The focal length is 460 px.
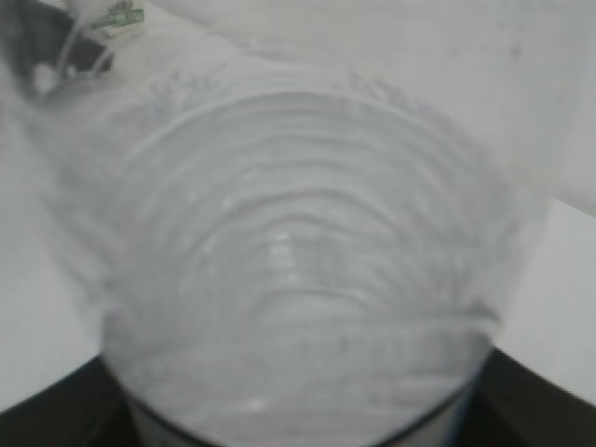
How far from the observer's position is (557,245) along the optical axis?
33.9 centimetres

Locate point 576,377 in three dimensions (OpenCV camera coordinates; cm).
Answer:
(15.5, 9.5, 25.7)

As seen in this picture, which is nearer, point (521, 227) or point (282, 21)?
point (521, 227)

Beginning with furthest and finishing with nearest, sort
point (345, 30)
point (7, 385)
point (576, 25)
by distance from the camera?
point (345, 30) → point (576, 25) → point (7, 385)

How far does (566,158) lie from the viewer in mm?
363

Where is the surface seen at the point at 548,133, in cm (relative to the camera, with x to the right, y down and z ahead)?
(19.5, -5.8, 36.3)

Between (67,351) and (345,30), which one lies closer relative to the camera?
(67,351)

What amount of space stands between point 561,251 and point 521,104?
119 millimetres

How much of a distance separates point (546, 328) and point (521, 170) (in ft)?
0.500

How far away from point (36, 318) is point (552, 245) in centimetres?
34.4

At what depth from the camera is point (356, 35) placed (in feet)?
1.412

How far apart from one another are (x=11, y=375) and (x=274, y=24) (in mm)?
395

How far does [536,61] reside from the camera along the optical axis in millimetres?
342

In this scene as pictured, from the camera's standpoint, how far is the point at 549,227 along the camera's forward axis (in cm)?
35.3

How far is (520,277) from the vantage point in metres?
0.310

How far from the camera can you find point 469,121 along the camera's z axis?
0.399m

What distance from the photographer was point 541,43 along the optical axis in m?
0.333
